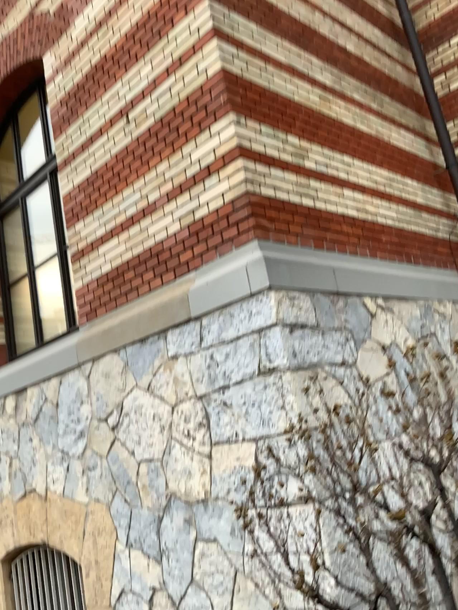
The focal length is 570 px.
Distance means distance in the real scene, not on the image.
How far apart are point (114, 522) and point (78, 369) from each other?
41.8 inches

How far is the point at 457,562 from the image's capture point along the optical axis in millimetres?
1442

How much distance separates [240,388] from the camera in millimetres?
3011

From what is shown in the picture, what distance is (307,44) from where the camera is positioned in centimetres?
418

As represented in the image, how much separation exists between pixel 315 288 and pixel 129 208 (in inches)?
58.0

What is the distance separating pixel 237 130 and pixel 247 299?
3.39 feet

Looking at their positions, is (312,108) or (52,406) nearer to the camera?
(312,108)

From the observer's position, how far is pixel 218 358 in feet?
10.2

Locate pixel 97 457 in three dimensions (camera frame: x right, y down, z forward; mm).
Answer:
(-879, 1024, 3868)

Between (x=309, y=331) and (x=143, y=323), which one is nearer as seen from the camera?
(x=309, y=331)

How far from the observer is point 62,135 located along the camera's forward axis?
4610 millimetres

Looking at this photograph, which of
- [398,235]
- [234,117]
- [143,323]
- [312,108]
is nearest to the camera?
[234,117]

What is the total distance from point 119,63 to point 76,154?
0.81 m

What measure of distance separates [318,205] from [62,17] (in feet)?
9.25

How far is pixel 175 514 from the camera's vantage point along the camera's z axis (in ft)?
10.9

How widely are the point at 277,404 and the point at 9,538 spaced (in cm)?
305

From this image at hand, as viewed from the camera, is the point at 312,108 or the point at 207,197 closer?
the point at 207,197

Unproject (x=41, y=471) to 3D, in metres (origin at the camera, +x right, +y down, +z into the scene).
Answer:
(-1.44, 1.28, 4.43)

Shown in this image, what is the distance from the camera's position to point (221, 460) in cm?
310

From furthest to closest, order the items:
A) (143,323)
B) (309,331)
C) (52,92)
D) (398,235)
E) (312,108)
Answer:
(52,92) → (398,235) → (312,108) → (143,323) → (309,331)

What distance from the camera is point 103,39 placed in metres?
4.20

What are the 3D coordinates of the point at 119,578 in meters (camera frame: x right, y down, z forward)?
(-0.69, 1.71, 3.63)

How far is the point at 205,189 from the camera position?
11.1 ft
